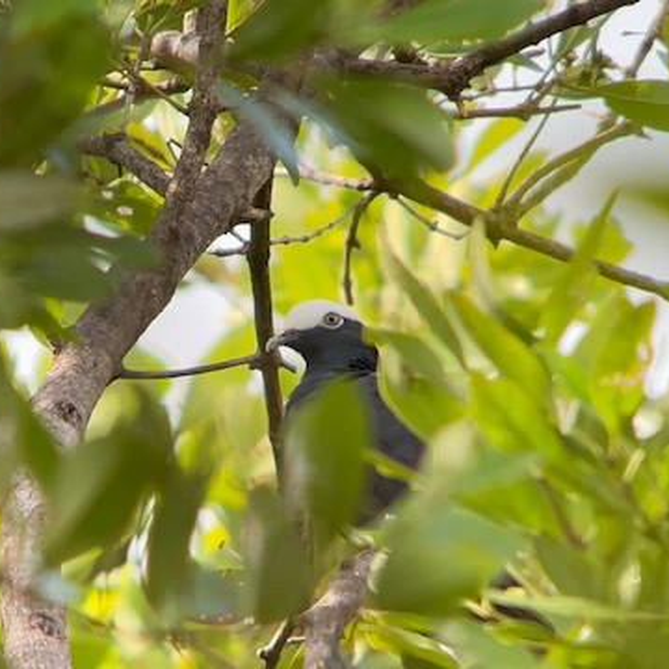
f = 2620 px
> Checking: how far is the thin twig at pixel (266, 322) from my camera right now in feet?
4.6ft
